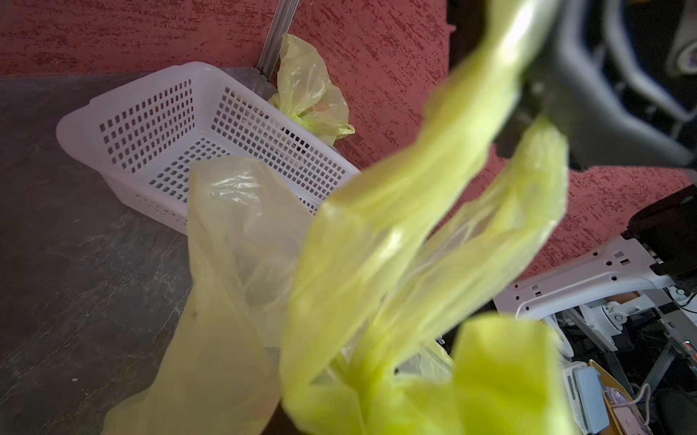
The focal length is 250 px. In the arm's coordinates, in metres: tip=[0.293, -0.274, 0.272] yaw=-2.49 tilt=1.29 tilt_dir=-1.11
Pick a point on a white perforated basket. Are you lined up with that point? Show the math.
White perforated basket: pixel (185, 115)
Going straight down, the gripper lands at: (210, 424)
Error right in the image ≈ -0.175 m
Error up in the image ≈ 0.351 m
Image right, in the arm's axes = (cos(yaw), sin(yaw)) = (cos(-2.49), sin(-2.49)) = (-0.795, -0.606)
Image up, in the arm's axes = (-sin(yaw), cos(yaw)) = (0.606, -0.795)
Move = error right × image right + error up × image up = -0.175 × (-0.795, -0.606) + 0.351 × (0.606, -0.795) = (0.352, -0.173) m
Goal = tip + move = (0.293, -0.274) + (0.352, -0.173) = (0.645, -0.447) m
Distance to move = √(0.352² + (-0.173)²) = 0.392 m
Lined up (within 0.02 m)? 0.392 ≥ 0.02, so no
